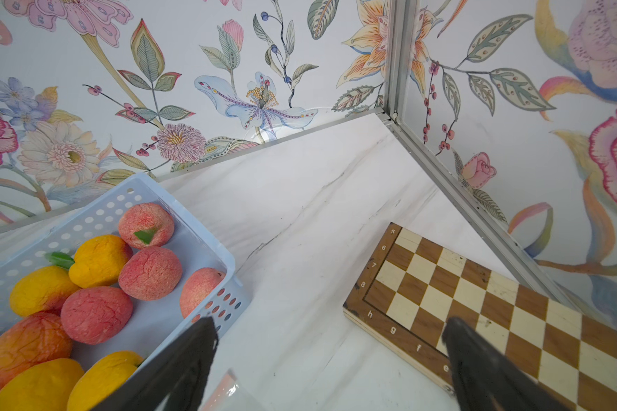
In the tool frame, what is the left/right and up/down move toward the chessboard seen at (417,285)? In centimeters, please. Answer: Right by 9.7cm and down by 10.6cm.
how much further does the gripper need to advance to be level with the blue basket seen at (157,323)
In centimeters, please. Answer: ~12.8cm.
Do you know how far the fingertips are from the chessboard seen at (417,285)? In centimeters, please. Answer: ~19.3cm.
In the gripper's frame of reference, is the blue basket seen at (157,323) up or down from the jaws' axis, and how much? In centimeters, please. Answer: Down by 16.6cm.
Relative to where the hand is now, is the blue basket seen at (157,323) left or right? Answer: Left.
